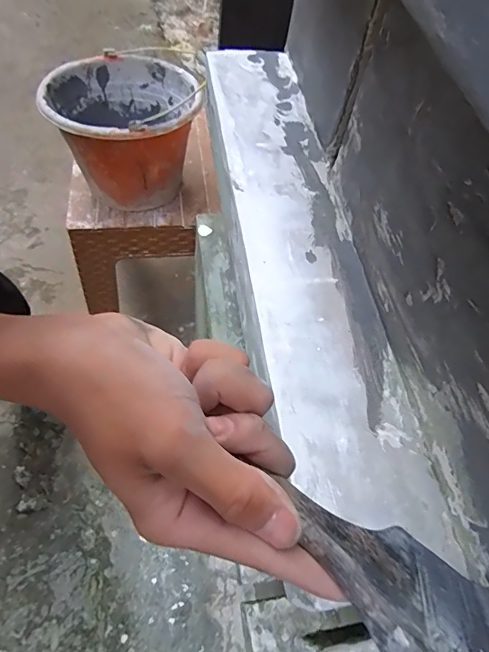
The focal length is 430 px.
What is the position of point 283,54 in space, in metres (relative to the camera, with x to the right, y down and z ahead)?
(0.044, -0.303, 0.476)

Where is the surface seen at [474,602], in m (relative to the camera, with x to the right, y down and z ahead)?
(0.100, 0.120, 0.184)

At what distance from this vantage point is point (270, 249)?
13.10 inches

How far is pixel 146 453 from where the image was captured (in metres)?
0.15

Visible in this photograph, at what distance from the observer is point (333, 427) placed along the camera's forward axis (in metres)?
0.26

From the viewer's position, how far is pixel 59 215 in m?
1.45

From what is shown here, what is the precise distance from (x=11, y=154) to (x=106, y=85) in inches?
37.24

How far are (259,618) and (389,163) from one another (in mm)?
451

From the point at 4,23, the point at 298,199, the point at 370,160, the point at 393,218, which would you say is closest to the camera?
the point at 393,218

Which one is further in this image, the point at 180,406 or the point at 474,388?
the point at 474,388

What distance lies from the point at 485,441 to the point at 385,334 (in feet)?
0.34

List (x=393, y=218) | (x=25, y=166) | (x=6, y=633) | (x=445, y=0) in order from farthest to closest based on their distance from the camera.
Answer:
1. (x=25, y=166)
2. (x=6, y=633)
3. (x=393, y=218)
4. (x=445, y=0)

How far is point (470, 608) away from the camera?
180mm

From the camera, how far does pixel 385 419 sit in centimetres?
27.1

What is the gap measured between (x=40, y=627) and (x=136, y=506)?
0.95 meters

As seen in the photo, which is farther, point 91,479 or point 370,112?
point 91,479

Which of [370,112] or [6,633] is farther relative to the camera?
[6,633]

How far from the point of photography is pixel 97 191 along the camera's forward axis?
0.83m

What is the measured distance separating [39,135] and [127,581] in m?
1.53

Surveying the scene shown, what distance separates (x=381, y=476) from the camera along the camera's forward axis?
0.25m

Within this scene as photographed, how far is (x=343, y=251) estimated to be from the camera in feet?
1.12

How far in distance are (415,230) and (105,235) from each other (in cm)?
70.2

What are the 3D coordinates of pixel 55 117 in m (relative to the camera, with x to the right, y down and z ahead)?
(-0.307, -0.338, 0.690)
